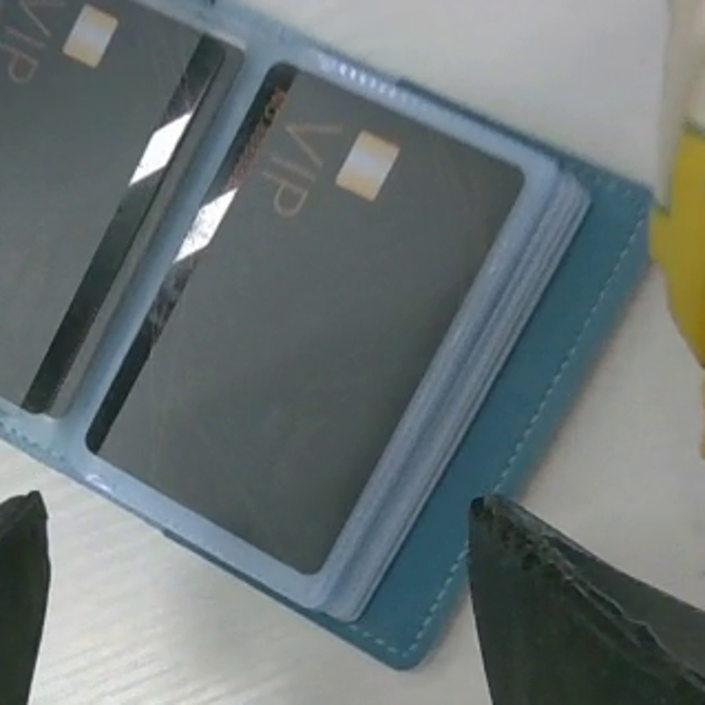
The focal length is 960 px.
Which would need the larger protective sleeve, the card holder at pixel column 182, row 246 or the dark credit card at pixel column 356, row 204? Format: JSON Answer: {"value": "the card holder"}
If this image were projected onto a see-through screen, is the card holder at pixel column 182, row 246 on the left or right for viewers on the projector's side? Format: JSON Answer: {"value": "left"}
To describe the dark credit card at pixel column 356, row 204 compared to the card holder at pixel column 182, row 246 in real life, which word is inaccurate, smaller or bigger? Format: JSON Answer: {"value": "bigger"}
